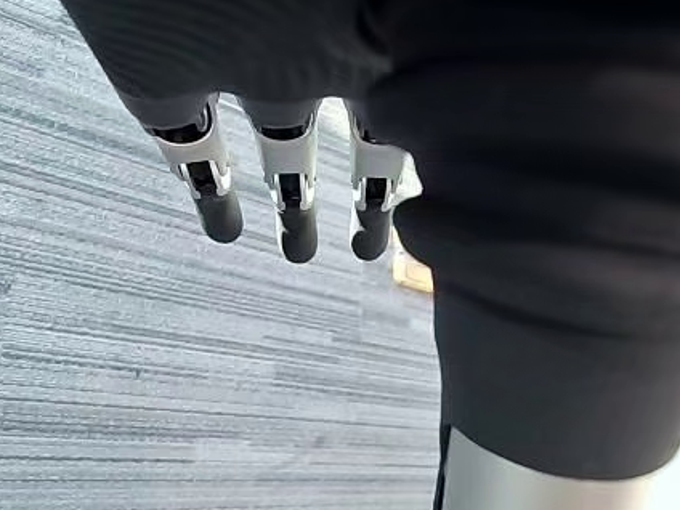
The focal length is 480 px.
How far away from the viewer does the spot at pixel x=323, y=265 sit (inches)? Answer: 28.3 in
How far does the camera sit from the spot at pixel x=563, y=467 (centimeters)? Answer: 6.4 cm
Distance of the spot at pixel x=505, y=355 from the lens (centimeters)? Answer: 6.2 cm
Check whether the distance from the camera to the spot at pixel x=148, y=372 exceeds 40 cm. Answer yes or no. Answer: yes
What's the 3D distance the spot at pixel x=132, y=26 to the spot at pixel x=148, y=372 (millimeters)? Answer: 551 mm
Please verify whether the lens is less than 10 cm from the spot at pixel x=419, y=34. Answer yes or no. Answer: yes
